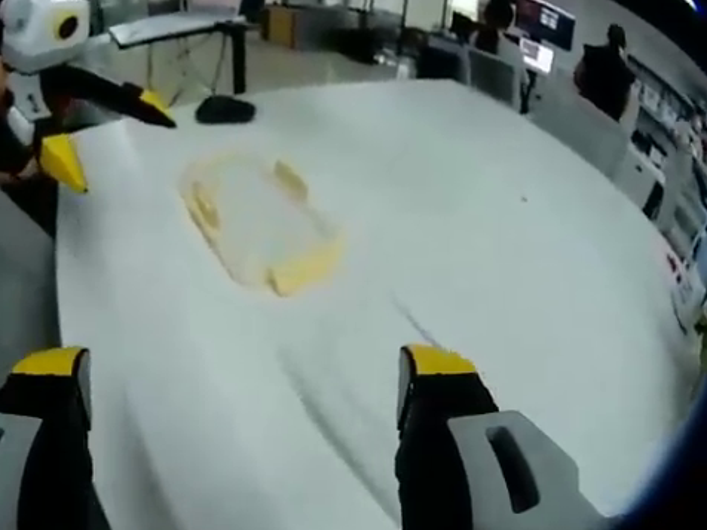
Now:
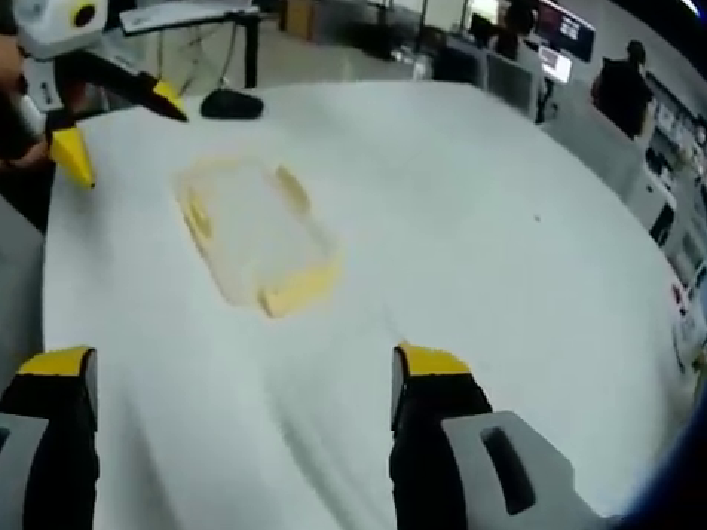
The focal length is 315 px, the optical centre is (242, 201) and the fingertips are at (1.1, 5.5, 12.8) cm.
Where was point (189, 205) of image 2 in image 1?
[194, 199]
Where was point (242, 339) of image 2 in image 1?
[255, 317]
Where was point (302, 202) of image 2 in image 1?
[302, 195]
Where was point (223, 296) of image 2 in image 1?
[232, 279]
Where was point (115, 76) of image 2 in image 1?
[100, 87]
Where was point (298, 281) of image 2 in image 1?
[304, 264]
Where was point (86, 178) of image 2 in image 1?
[79, 184]
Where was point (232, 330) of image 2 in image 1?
[242, 310]
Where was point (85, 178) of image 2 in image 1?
[78, 184]
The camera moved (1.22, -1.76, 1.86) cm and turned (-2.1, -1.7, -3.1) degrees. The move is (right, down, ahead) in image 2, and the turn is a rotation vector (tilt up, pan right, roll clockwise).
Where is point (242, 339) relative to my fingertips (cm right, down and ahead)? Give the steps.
Same point in image 1: (255, 317)
Lens distortion: small
Corrected for the turn = (255, 317) rotated by (2.1, 1.7, 3.1) degrees = (258, 305)
Parallax in y = 305 - 339 = -34 px
Pixels from centre = 305 - 201 = 104 px
Depth = (focal length * move down - pixels from centre * move ahead) / parallax = (315 * (-1.76) - 104 * 1.86) / (-34) = (-554.4 - 193.44) / (-34) = -747.84 / (-34) = 22.0 cm
Right of the camera: about 0.0 cm
Down from the camera: about 10.3 cm
Offset = (right, down, depth) - fingertips = (0.0, 10.3, 22.0) - (1.1, 5.5, 12.8) = (-1.1, 4.8, 9.2) cm
Between the fingers? no
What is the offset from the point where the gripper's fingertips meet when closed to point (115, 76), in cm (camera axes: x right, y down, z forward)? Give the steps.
Same point in image 1: (100, 87)
Lens distortion: too large to triangulate
Estimated depth: about 26.9 cm
Right of the camera: about -12.3 cm
Down from the camera: about -12.0 cm
Offset = (right, down, depth) - fingertips = (-12.3, -12.0, 26.9) - (1.1, 5.5, 12.8) = (-13.4, -17.5, 14.1) cm
Between the fingers? no
